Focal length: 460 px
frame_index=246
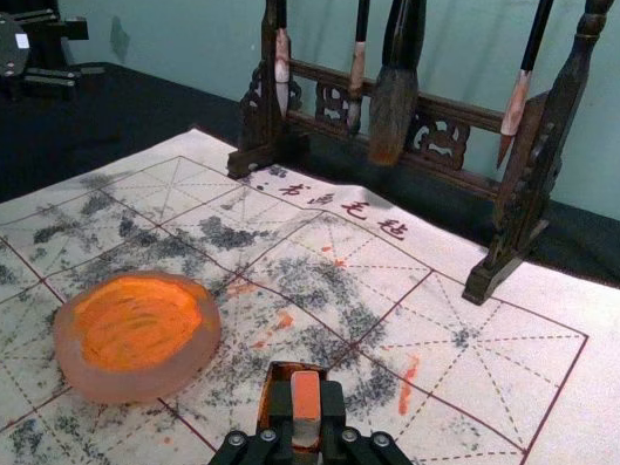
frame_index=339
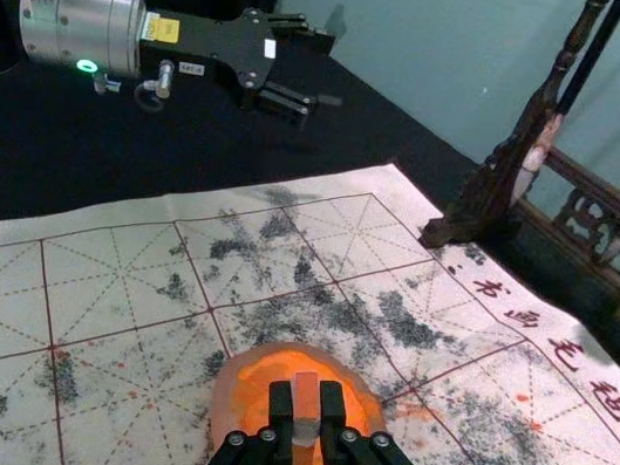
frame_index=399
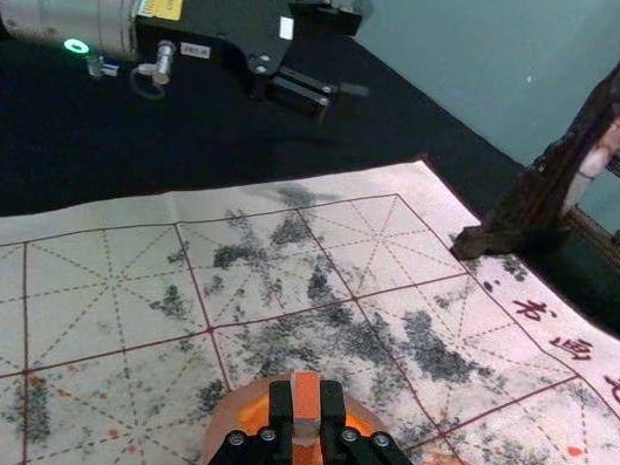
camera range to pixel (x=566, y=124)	44.0 centimetres
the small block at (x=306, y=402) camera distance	14.7 centimetres
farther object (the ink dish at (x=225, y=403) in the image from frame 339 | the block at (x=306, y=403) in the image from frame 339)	the ink dish
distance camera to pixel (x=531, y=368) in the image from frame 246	26.0 centimetres
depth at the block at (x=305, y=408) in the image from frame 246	14.5 centimetres
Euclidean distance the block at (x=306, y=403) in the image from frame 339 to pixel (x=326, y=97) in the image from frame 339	24.1 centimetres
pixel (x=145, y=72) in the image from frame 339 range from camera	33.2 centimetres
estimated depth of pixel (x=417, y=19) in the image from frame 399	59.9 centimetres
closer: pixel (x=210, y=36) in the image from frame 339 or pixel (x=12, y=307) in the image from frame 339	pixel (x=12, y=307) in the image from frame 339
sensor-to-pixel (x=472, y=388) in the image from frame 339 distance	28.7 centimetres
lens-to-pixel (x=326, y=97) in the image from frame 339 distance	33.4 centimetres
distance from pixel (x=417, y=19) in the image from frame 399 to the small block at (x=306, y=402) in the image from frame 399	57.3 centimetres
